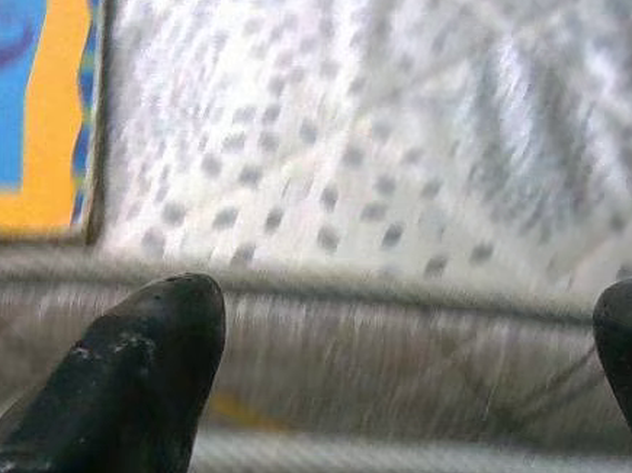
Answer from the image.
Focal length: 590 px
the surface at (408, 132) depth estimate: 223 millimeters.
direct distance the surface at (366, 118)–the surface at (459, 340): 92 millimeters.
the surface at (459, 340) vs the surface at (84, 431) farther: The surface at (459, 340).
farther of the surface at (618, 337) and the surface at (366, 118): The surface at (366, 118).
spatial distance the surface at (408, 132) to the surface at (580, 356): 101 millimeters.
